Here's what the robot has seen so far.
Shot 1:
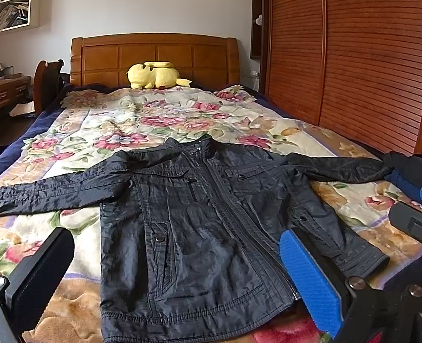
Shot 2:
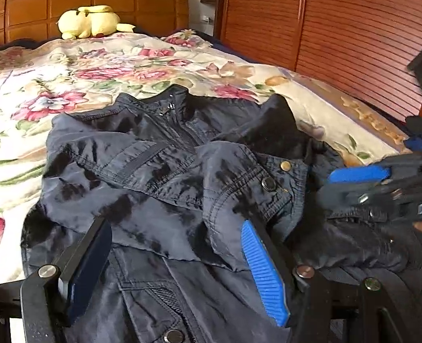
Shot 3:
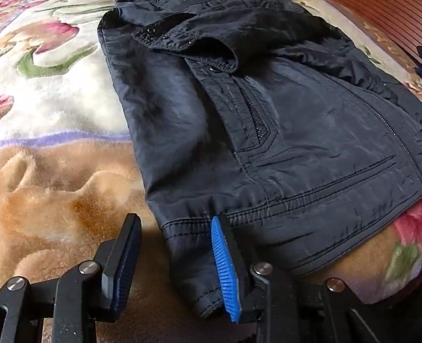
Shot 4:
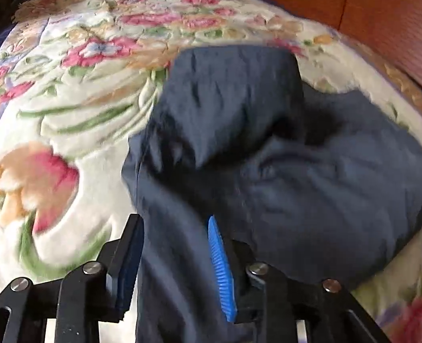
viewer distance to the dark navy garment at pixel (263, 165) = 0.8 feet
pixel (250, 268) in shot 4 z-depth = 0.3 feet
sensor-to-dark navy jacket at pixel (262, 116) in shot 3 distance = 0.6 feet
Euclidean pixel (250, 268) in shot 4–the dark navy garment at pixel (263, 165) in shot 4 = 0.6 feet
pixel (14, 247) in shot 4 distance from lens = 0.6 feet
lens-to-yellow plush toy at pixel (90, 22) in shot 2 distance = 3.7 feet
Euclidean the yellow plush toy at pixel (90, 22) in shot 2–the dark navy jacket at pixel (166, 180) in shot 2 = 4.4 feet
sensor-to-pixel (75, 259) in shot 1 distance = 1.1 feet
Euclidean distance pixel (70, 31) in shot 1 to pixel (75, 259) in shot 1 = 6.7 feet
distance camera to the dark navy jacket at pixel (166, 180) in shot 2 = 1.0 feet
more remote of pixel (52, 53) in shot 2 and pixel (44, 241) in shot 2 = pixel (52, 53) in shot 2
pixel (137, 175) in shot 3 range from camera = 0.5 feet
